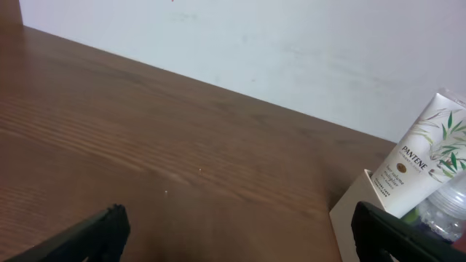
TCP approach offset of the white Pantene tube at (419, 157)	13.8cm
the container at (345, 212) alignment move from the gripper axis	14.8cm right, then 16.3cm down
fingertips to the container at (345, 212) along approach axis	16.5cm
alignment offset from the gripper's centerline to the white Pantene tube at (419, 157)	19.4cm right, then 6.0cm down
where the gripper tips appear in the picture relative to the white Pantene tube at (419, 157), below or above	below
